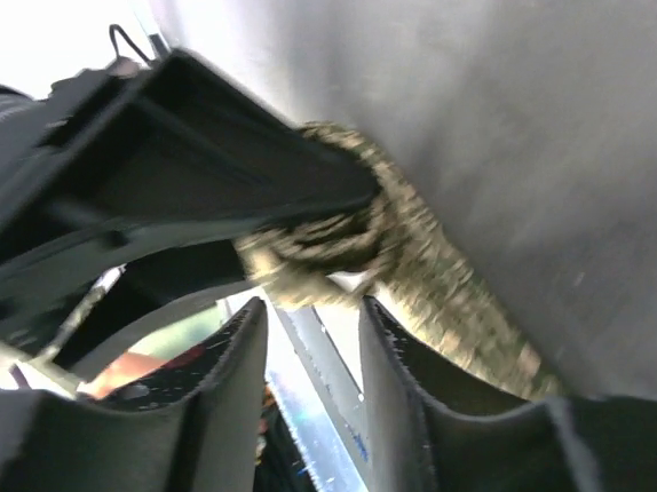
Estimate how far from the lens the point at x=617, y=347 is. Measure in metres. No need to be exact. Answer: ~0.09 metres
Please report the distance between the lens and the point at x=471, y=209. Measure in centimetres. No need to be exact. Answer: ~12 centimetres
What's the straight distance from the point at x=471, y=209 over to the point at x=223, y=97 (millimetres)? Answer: ~86 millimetres
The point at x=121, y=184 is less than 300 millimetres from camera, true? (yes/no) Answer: yes
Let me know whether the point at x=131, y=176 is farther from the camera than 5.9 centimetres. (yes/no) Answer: yes
